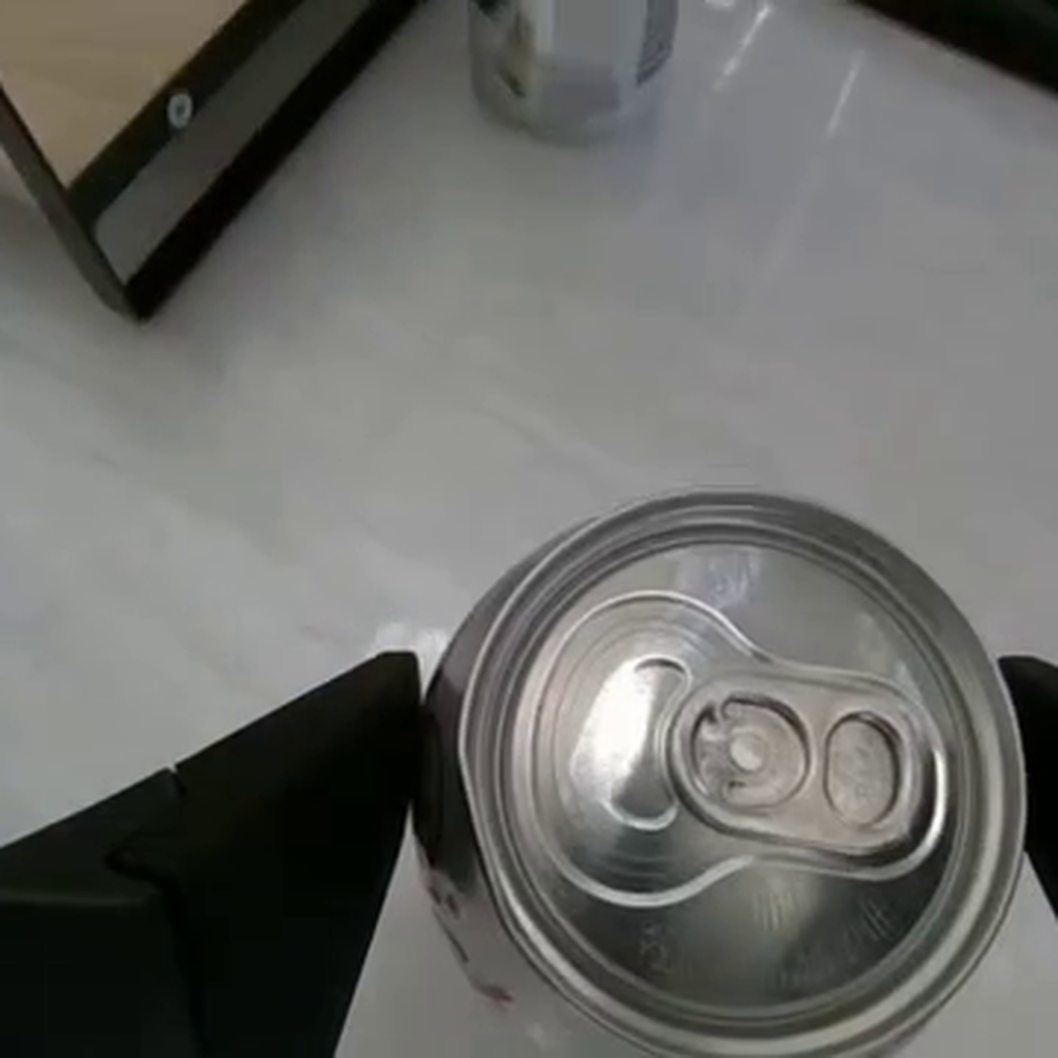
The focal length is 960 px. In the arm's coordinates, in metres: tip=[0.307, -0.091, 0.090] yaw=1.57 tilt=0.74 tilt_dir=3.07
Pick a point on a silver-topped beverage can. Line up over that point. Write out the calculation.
Silver-topped beverage can: at (721, 768)
Where the gripper would land: (709, 697)
Gap right in the picture ≈ -0.002 m
Gap up in the picture ≈ -0.011 m
Picture right, in the arm's axes = (cos(yaw), sin(yaw)) = (cos(1.57), sin(1.57)) = (0.001, 1.000)
Picture up, in the arm's axes = (-sin(yaw), cos(yaw)) = (-1.000, 0.001)
Move = gap right × picture right + gap up × picture up = -0.002 × (0.001, 1.000) + (-0.011) × (-1.000, 0.001) = (0.011, -0.002) m
Target = tip + move = (0.307, -0.091) + (0.011, -0.002) = (0.318, -0.093) m
Length of the move = √(0.011² + (-0.002)²) = 0.011 m
Lined up to begin with (within 0.02 m)? 0.011 < 0.02, so yes
